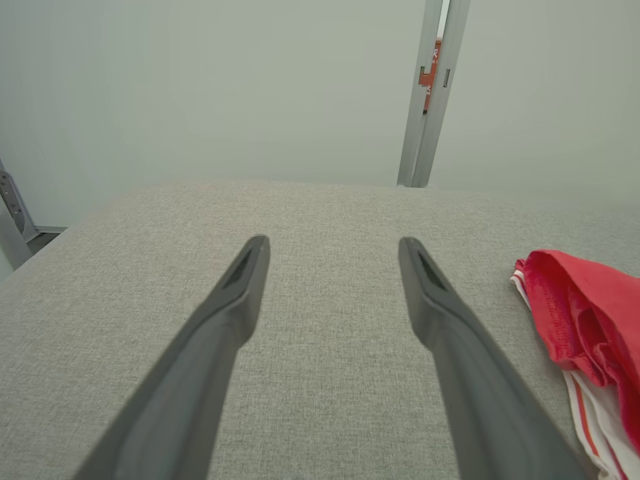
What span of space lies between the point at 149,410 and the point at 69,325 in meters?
0.249

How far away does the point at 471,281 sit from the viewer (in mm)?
283

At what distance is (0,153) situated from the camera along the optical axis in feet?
2.550

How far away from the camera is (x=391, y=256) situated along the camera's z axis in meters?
0.310

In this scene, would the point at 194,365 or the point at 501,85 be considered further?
the point at 501,85

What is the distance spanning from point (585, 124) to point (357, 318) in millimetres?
787

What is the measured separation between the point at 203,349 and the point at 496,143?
0.820 meters

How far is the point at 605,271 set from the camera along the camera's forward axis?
0.227 m

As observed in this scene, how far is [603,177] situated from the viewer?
2.467 feet

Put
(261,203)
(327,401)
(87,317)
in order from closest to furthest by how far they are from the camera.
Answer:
1. (327,401)
2. (87,317)
3. (261,203)

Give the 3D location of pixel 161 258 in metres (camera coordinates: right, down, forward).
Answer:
(-0.150, 0.017, 0.307)

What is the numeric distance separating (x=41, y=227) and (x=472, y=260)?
109.6 cm

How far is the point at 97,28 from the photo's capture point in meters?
0.621

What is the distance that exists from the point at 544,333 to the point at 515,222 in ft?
0.614

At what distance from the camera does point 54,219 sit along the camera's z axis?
2.893ft

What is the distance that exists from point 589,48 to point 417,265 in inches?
32.64

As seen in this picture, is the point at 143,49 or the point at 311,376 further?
the point at 143,49

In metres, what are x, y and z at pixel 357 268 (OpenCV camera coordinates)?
(0.034, 0.025, 0.293)

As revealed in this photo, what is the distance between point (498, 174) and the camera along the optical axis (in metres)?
0.762

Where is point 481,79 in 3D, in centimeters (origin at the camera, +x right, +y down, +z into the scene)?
(33.7, -33.7, 64.7)

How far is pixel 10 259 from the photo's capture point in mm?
657

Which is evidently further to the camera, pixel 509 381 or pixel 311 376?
pixel 311 376

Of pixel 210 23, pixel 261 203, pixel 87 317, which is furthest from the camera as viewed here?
pixel 210 23
